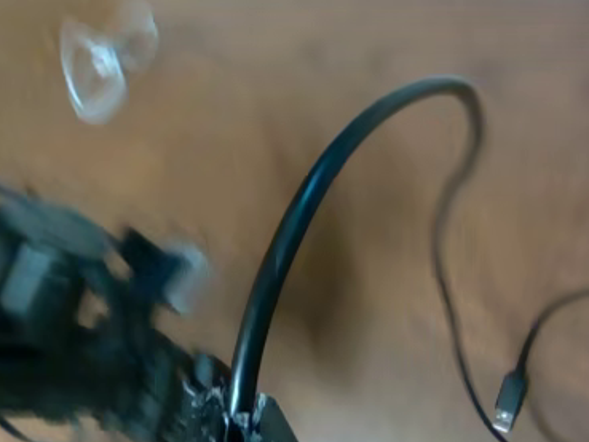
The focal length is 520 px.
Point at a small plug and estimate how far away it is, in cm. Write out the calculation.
Location: (513, 385)
Edge pixels: (499, 429), (520, 371)
Size in pixels = √((520 - 499)² + (429 - 371)²) = 62 px
True size ≈ 4.7 cm
Distance from the camera = focal length × true size / size in pixels = 520 × 4.7 / 62 = 39.4 cm
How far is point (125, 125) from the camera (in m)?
0.730
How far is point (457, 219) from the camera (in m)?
0.451
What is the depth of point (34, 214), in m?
0.278
